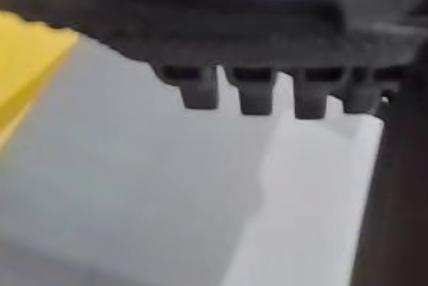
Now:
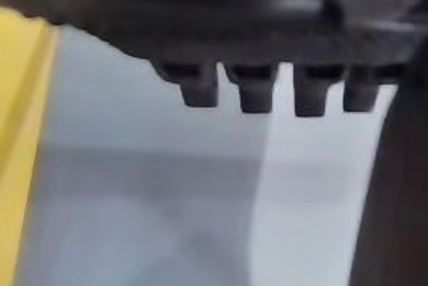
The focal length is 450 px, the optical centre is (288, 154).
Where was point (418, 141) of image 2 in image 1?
on the gripper
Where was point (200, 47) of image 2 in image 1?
on the gripper
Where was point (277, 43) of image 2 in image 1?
on the gripper
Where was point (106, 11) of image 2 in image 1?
on the gripper
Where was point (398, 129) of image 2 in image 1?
on the gripper
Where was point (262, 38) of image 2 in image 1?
on the gripper
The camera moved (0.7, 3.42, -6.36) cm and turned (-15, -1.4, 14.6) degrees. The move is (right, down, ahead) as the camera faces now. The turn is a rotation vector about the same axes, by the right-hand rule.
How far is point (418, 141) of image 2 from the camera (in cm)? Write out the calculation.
Same point in image 1: it moves with the camera, so can't triangulate
Depth ≈ 6.1 cm
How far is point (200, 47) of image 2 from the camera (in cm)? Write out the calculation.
Same point in image 1: it moves with the camera, so can't triangulate
Depth ≈ 6.8 cm
